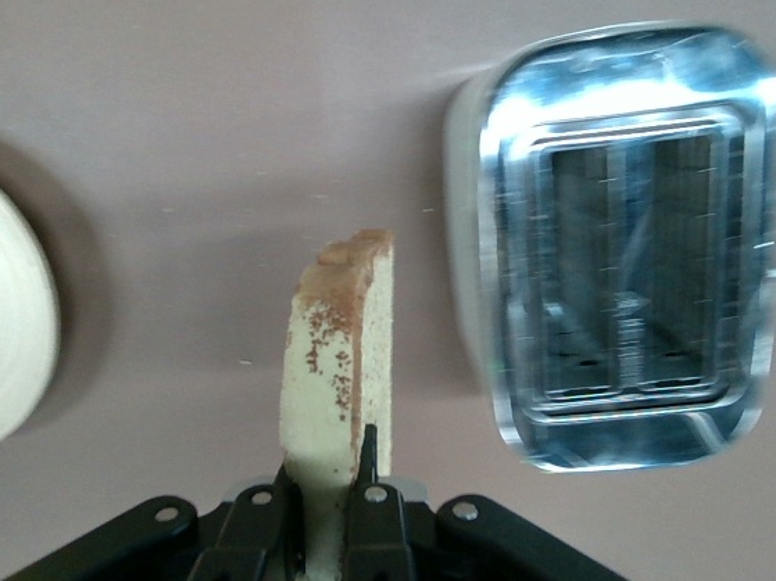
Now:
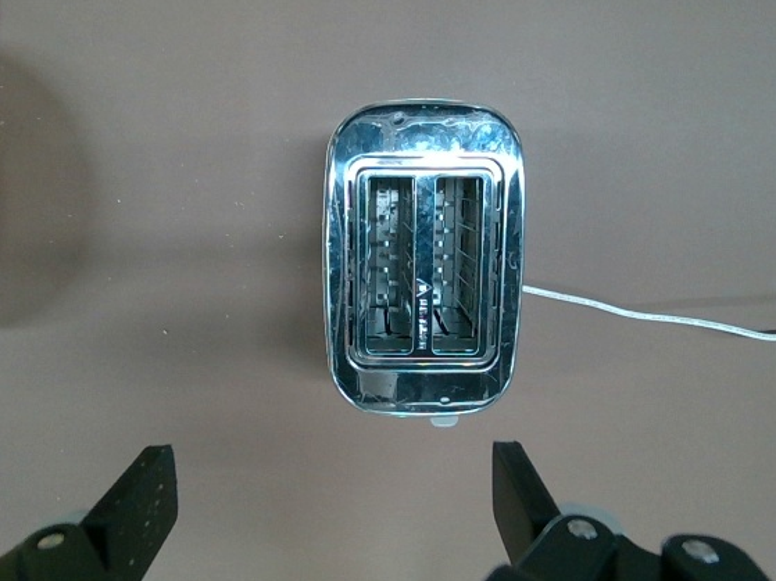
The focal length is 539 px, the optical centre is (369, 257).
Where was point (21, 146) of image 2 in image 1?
[39, 155]
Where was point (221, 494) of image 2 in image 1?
hidden
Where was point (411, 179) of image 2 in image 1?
[606, 148]
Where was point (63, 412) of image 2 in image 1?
[137, 464]
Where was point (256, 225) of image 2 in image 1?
[342, 221]
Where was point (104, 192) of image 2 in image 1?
[149, 200]
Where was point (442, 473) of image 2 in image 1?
[595, 493]
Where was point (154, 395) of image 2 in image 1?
[241, 436]
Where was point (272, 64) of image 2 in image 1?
[342, 8]
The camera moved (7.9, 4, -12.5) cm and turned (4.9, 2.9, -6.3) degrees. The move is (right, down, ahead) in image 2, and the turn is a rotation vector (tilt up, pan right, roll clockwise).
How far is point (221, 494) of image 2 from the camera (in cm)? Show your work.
Match in image 1: hidden, so can't triangulate
Depth ≈ 63.5 cm
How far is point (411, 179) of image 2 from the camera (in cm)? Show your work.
Match in image 1: (606, 148)
Lens distortion: small
With the camera's turn undone = (606, 148) rotated by (-4.9, -2.9, 6.3) degrees = (579, 221)
Disparity in x = 579 − 411 = 168 px
Pixels from centre = 579 − 369 = 210 px
Depth = (focal length × move right − pixels from centre × move ahead) / disparity = (539 × 7.9 − 210 × (-12.5)) / 168 = (4258.1 − (-2625)) / 168 = 6883.1 / 168 = 41.0 cm
